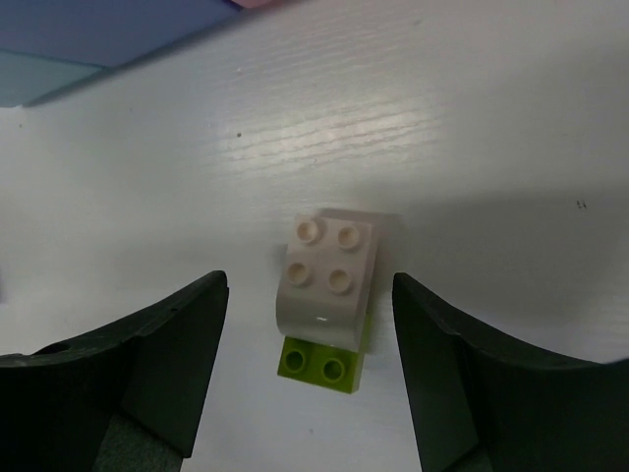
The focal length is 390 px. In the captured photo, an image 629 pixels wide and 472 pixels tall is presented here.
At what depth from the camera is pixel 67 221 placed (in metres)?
0.218

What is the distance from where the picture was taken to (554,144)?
131mm

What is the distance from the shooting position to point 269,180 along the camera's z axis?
0.557 feet

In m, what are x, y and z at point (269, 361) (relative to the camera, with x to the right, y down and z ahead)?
(-0.027, 0.064, 0.194)

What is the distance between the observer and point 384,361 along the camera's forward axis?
0.173m

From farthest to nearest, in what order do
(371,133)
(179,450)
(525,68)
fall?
(371,133)
(525,68)
(179,450)

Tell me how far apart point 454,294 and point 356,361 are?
0.048 metres

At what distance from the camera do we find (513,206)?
0.140 m

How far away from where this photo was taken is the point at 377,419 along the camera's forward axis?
0.594ft

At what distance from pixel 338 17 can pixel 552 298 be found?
133 mm

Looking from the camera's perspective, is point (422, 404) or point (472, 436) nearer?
point (472, 436)

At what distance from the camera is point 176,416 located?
0.101 meters

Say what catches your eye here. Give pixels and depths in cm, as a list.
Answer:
- pale peach brick (329, 275): 14.0 cm
- yellow-green brick (320, 363): 15.2 cm

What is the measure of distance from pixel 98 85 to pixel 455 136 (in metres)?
0.170

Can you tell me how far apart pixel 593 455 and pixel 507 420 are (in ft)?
0.047

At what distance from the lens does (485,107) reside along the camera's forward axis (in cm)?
13.6

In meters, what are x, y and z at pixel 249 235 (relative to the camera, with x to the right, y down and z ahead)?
(-0.035, 0.001, 0.180)

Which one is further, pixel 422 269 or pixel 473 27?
pixel 422 269
